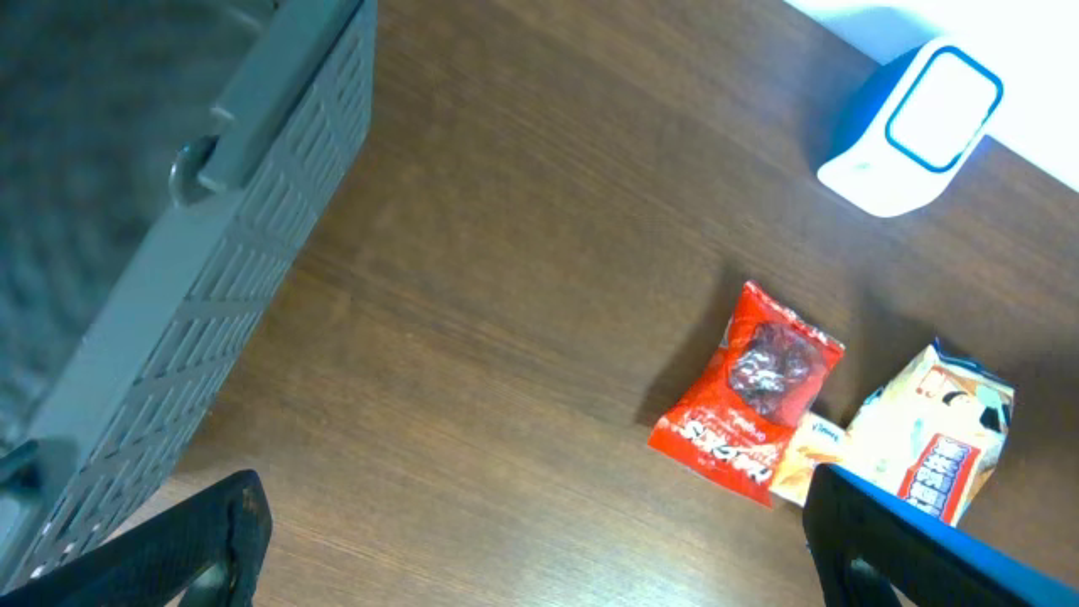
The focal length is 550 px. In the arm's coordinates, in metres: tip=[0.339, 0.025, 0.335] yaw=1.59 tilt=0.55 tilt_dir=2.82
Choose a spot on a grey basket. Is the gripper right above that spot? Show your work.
Grey basket: pixel (110, 422)
Spot straight below the gripper: (450, 372)
Error right in the image ≈ -0.105 m
Error up in the image ≈ 0.002 m
Image right, in the arm's axes = (cos(yaw), sin(yaw)) = (cos(1.59), sin(1.59)) = (-0.019, 1.000)
Image up, in the arm's axes = (-sin(yaw), cos(yaw)) = (-1.000, -0.019)
Move = error right · image right + error up · image up = -0.105 · (-0.019, 1.000) + 0.002 · (-1.000, -0.019) = (0.000, -0.105) m
Goal = tip + move = (0.339, 0.025) + (0.000, -0.105) = (0.339, -0.080) m
Distance to move = √(0.000² + (-0.105)²) = 0.105 m
Lined up (within 0.02 m)? 0.105 ≥ 0.02, so no
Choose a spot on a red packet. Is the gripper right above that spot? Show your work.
Red packet: pixel (725, 430)
Spot straight below the gripper: (450, 372)
Error right in the image ≈ 0.221 m
Error up in the image ≈ -0.045 m
Image right, in the arm's axes = (cos(yaw), sin(yaw)) = (cos(1.59), sin(1.59)) = (-0.019, 1.000)
Image up, in the arm's axes = (-sin(yaw), cos(yaw)) = (-1.000, -0.019)
Move = error right · image right + error up · image up = 0.221 · (-0.019, 1.000) + (-0.045) · (-1.000, -0.019) = (0.041, 0.222) m
Goal = tip + move = (0.339, 0.025) + (0.041, 0.222) = (0.380, 0.247) m
Distance to move = √(0.041² + 0.222²) = 0.226 m
Lined up (within 0.02 m)? 0.226 ≥ 0.02, so no
